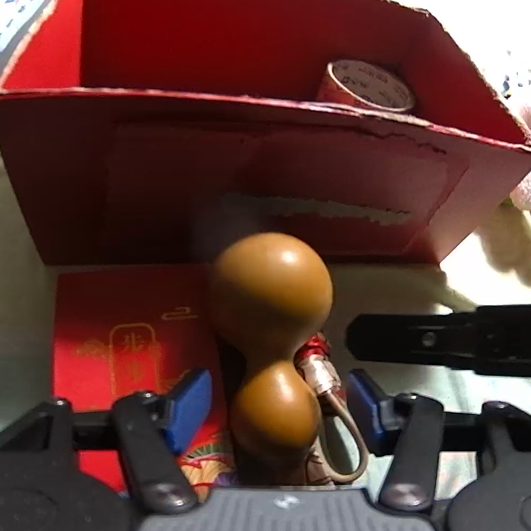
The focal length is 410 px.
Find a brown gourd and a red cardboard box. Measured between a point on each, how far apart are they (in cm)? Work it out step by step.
Brown gourd: at (269, 281), depth ~ 15.6 cm
Red cardboard box: at (158, 122), depth ~ 15.1 cm
Offset in the image plane ~ 8.0 cm
Depth offset = 15.6 - 15.1 = 0.5 cm
Straight-line distance = sqrt(offset in the image plane**2 + depth offset**2) = sqrt(8.0**2 + 0.5**2) = 8.0 cm
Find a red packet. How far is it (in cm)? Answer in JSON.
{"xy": [130, 328], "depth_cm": 18.1}
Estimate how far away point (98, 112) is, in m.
0.14
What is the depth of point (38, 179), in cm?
16.2
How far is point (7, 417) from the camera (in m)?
0.17
